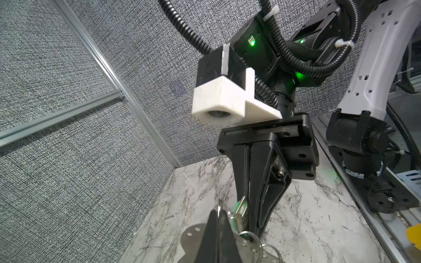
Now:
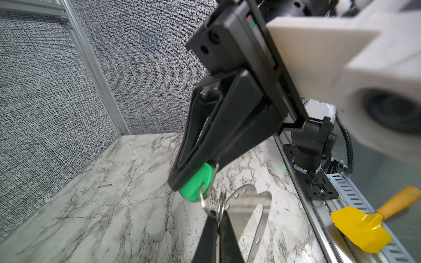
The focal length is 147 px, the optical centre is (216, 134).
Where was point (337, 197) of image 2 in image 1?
[416, 205]
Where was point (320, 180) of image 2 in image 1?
[386, 185]
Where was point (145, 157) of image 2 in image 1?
[195, 186]
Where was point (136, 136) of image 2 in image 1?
[185, 167]
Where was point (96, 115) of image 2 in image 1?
[154, 158]
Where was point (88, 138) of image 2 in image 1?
[152, 177]
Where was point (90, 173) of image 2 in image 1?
[158, 207]
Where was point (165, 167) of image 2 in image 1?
[211, 193]
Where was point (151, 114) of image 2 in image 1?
[193, 145]
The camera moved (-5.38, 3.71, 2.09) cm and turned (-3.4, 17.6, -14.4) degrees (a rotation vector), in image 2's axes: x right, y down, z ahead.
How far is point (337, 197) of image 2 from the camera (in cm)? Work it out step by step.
Match in image 1: (416, 205)
Lens distortion: small, but non-square pixels can throw off triangulation
Depth by eye ~ 33.9 cm
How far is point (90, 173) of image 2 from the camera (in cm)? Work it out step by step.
Match in image 1: (158, 207)
Lens distortion: small, but non-square pixels can throw off triangulation
Depth by eye ~ 51.1 cm
